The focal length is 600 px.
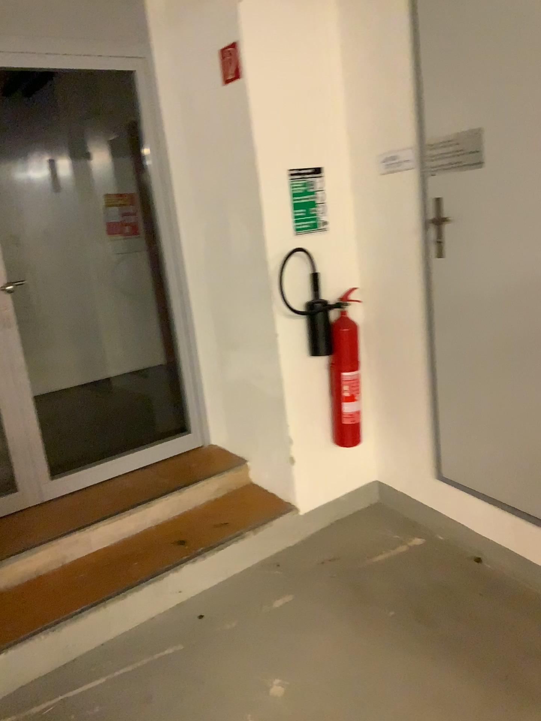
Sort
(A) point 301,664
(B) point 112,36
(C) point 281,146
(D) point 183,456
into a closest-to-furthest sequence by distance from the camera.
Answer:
(A) point 301,664 < (C) point 281,146 < (B) point 112,36 < (D) point 183,456

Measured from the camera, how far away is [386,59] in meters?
2.42

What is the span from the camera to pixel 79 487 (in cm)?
298

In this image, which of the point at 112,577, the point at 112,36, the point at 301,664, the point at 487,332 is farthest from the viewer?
the point at 112,36

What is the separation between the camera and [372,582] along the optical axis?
245 cm

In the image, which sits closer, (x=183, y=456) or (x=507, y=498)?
(x=507, y=498)

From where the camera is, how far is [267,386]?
2797 millimetres

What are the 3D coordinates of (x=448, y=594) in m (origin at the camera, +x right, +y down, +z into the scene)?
(0.70, 0.94, 2.33)

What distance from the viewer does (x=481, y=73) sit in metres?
2.01

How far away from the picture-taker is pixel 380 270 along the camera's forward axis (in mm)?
2729

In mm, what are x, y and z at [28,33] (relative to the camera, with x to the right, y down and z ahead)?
(-1056, -1397, 2625)

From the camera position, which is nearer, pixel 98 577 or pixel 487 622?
pixel 487 622

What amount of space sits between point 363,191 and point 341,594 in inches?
68.3

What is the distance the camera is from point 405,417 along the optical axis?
2.80 metres

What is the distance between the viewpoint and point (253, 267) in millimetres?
2682

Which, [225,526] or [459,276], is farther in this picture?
[225,526]

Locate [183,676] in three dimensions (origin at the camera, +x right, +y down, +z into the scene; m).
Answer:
(-0.30, 1.12, 2.08)

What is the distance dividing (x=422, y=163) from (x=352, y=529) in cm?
168

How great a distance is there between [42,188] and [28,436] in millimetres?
2748

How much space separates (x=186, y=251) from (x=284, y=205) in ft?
2.43

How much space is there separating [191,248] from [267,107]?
2.86 feet

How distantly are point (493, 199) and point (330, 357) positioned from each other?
39.0 inches

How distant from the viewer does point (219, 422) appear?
329 centimetres
